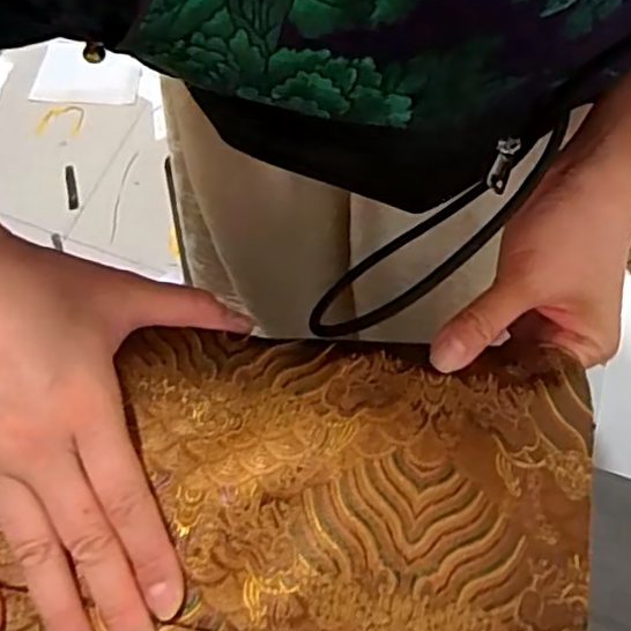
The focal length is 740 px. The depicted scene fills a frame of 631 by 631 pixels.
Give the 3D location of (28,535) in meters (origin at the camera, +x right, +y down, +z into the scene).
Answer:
(-0.111, 0.084, 0.305)

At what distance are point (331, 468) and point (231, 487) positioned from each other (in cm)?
4.2

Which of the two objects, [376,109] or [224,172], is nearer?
[376,109]

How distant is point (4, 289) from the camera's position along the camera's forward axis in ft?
1.01

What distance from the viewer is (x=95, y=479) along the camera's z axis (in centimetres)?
30.3

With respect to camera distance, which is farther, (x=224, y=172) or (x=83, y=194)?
(x=83, y=194)

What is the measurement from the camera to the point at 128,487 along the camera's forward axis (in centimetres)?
30.3

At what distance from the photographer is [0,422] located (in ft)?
0.99

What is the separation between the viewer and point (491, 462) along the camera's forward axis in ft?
1.07

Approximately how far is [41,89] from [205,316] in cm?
129.6

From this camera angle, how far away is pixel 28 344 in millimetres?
307

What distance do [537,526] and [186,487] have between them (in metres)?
0.15

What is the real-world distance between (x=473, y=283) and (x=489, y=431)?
1.127ft

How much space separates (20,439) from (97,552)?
0.05m

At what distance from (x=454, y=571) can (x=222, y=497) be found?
10.1cm

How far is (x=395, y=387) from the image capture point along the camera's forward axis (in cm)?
33.8

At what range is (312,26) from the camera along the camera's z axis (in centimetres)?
25.4

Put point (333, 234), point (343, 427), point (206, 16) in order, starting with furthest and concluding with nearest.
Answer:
point (333, 234) > point (343, 427) > point (206, 16)

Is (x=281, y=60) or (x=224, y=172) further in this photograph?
(x=224, y=172)

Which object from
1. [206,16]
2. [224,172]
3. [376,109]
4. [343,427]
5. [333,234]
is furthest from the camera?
[333,234]

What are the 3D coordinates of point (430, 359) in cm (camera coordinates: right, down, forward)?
(5.3, 2.0, 34.1)

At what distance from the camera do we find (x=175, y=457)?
331mm

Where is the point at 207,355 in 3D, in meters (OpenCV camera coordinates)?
(-0.048, 0.017, 0.343)
